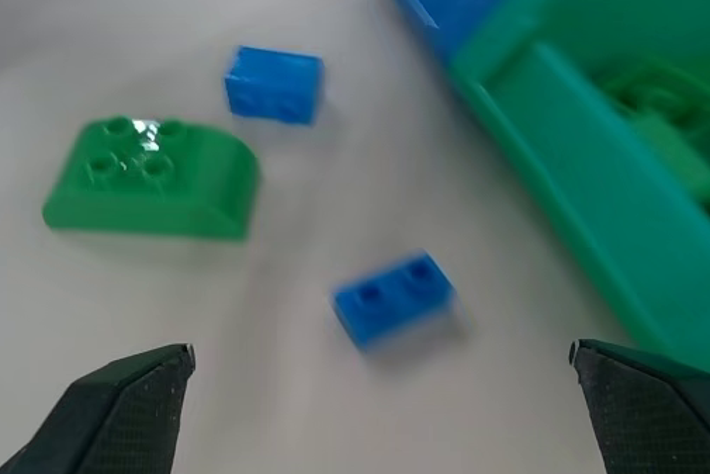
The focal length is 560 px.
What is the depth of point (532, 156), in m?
0.16
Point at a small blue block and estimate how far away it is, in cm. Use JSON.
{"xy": [272, 83], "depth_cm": 18.9}
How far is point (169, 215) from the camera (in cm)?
16.6
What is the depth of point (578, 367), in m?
0.10
